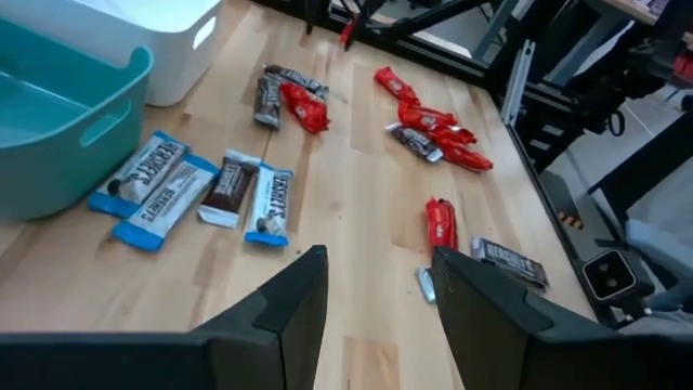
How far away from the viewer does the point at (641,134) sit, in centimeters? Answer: 233.4
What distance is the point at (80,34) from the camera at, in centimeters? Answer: 27.3
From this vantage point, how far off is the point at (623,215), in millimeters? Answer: 2155
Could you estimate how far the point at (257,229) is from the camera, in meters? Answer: 0.275
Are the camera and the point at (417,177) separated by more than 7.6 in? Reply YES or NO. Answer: YES
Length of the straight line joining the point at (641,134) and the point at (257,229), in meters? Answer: 2.931
